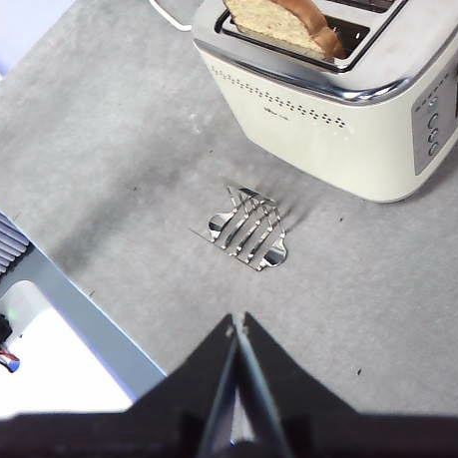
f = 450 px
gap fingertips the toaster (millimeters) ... 285
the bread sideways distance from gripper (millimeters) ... right 42
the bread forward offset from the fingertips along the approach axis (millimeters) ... 295
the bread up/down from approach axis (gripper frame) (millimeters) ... up 101
